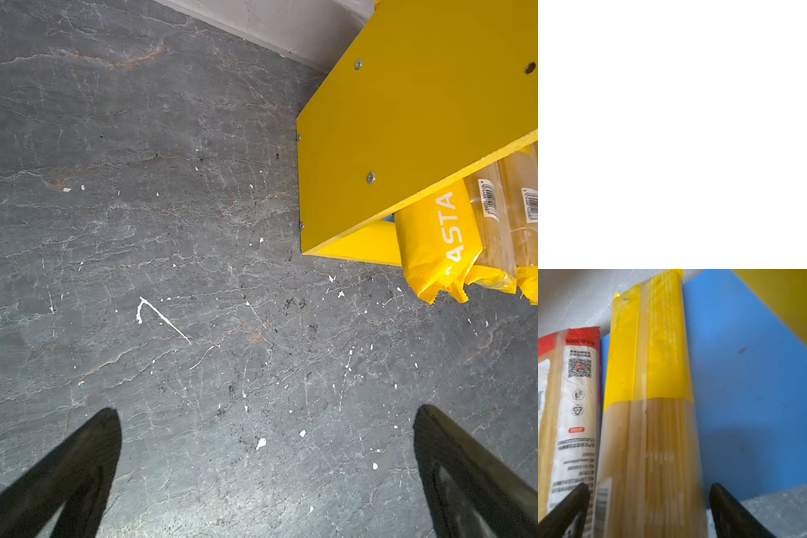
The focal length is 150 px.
How do I get my jaws over to the red-ended bag at [570, 408]? Need all three directions.
Answer: 2.9 inches to the left, 0.8 inches up, 2.5 inches forward.
